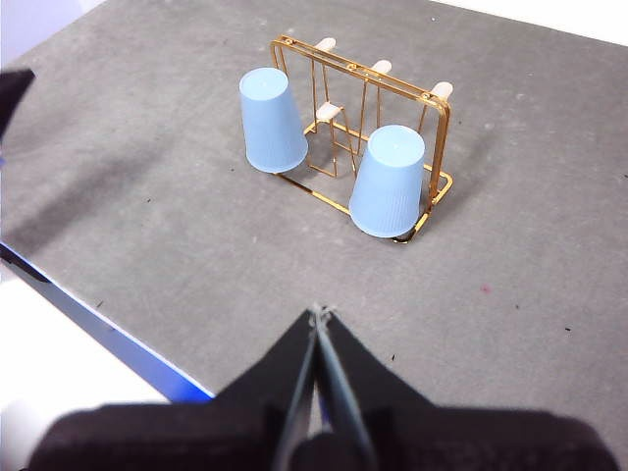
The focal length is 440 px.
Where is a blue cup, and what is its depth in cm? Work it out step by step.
Position in the image: (276, 141)
Edge pixels: (267, 68), (279, 172)
Size in pixels = √((279 − 267)² + (172 − 68)²) = 105 px
Actual size ≈ 12.1 cm
Distance = focal length × actual size / size in pixels = 440 × 12.1 / 105 = 50.7 cm
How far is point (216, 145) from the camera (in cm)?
66.1
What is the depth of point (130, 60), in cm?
79.3
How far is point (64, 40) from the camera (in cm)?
84.2
